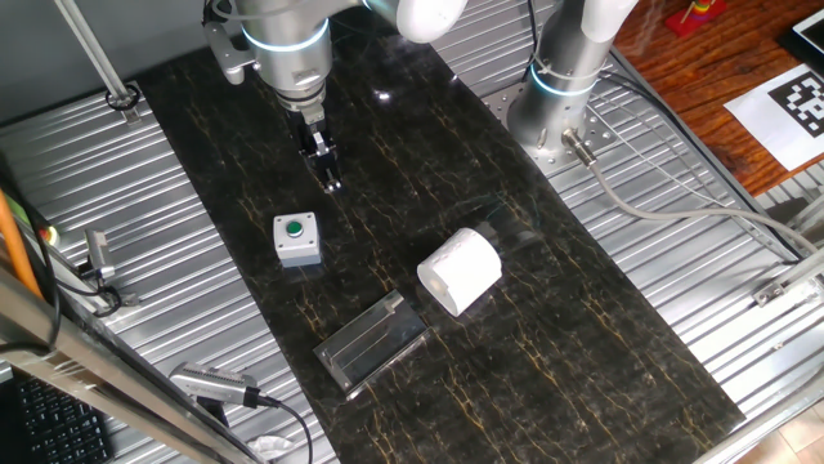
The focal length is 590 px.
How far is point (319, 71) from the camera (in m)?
0.736
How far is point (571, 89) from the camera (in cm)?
106.9
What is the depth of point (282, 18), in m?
0.639
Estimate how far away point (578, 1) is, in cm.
90.3
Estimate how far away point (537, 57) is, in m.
1.067
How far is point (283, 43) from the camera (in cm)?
67.0
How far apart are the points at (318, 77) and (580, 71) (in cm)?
50.6
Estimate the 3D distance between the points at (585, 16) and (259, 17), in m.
0.522
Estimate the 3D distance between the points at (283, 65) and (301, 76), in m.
0.029
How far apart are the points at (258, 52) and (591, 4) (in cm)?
50.3
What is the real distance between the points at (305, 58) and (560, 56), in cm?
49.8
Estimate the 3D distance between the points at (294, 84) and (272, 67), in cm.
3.5
